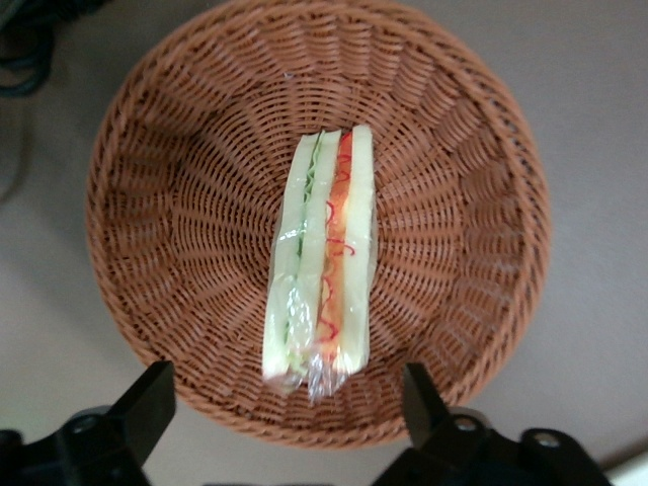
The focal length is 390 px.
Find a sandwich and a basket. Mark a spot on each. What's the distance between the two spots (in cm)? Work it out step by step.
Sandwich: at (322, 265), depth ≈ 19.7 cm
Basket: at (182, 203), depth ≈ 29.3 cm
Offset in the image plane ≈ 11.4 cm
Depth offset = 29.3 - 19.7 = 9.6 cm
Straight-line distance = √(offset in the image plane² + depth offset²) = √(11.4² + 9.6²) = 14.9 cm
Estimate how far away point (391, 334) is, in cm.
29.4
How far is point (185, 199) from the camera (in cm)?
29.1
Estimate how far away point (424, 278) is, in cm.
28.0
